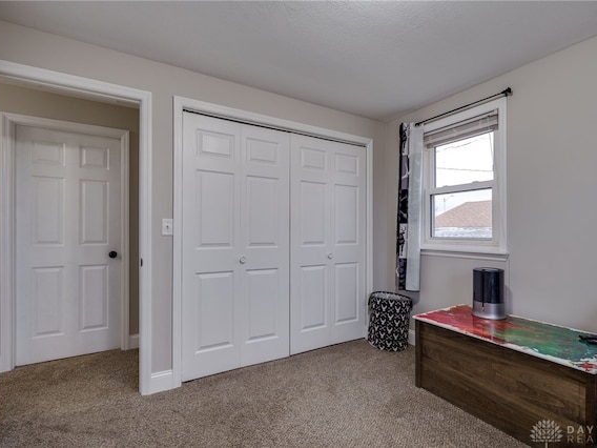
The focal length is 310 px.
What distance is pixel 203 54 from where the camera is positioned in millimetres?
2100

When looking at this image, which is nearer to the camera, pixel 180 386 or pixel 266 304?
pixel 180 386

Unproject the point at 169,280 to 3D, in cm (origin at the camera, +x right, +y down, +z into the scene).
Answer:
(-92, 40, 224)

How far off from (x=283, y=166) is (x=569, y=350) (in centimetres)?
227

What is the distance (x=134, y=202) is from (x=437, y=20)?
9.41ft

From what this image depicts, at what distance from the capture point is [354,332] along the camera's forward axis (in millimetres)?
3120

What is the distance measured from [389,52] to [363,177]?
52.7 inches

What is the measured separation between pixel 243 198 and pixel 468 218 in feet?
6.30

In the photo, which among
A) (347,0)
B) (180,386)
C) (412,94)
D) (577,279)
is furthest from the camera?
(412,94)

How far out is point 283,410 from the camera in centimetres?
192

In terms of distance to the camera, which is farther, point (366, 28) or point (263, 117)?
point (263, 117)

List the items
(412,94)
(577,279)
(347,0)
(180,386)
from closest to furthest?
(347,0) → (577,279) → (180,386) → (412,94)

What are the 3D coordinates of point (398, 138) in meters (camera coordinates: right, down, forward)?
(1.05, -0.89, 3.13)

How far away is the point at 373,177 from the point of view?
3.22 metres

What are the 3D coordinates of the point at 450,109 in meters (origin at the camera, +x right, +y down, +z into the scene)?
(1.33, -1.00, 2.62)

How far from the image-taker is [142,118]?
7.15 feet

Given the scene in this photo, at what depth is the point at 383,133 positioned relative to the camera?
331 centimetres

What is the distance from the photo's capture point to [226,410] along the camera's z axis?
192 centimetres

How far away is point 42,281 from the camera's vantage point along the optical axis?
2.69 metres

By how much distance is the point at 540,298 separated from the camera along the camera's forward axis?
2.02 meters

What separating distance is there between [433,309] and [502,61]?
6.73 feet

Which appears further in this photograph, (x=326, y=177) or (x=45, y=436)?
(x=326, y=177)

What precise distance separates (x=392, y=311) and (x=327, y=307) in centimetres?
61
